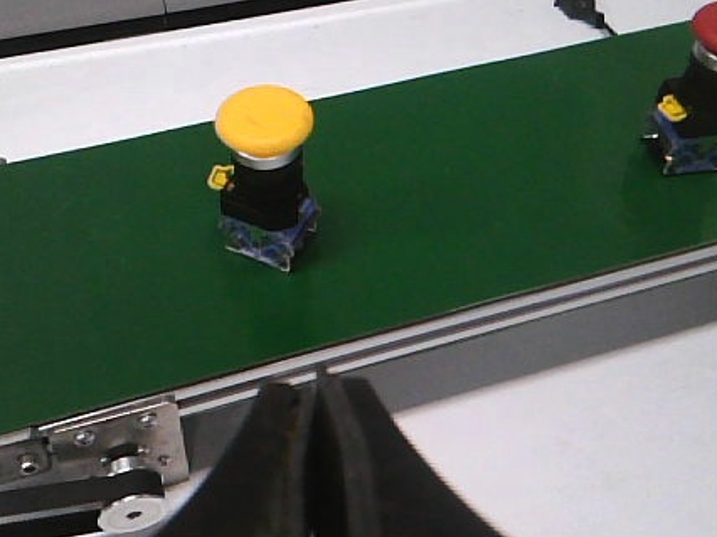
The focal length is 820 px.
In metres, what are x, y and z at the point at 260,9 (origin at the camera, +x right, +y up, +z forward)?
(-0.072, 0.190, 0.598)

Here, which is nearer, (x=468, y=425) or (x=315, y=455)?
(x=315, y=455)

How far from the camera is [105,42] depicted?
1.856 ft

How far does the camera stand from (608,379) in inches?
16.22

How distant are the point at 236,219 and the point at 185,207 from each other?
4.7cm

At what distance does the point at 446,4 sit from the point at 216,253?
1.085 feet

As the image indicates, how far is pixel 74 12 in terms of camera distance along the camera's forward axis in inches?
21.76

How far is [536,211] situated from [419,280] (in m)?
0.070

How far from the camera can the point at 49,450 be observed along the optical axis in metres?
0.313

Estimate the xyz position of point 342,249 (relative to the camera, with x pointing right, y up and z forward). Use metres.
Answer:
(-0.007, 0.008, 0.369)

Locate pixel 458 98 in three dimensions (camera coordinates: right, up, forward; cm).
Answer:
(5.3, 9.0, 43.8)

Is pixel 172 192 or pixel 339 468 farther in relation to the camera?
pixel 172 192

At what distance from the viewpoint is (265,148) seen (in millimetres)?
303

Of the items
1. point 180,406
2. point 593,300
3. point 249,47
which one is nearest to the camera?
point 180,406

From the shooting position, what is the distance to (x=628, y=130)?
42.4 cm

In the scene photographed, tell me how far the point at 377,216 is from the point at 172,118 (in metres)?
0.200

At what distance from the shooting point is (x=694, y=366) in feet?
1.372

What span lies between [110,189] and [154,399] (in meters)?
0.119

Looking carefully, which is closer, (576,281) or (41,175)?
(576,281)

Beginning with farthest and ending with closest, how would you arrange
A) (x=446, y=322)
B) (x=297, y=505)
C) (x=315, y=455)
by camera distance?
(x=446, y=322)
(x=315, y=455)
(x=297, y=505)

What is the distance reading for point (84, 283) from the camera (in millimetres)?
352

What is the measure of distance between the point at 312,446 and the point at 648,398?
332 mm

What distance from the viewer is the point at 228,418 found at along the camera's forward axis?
0.351 metres
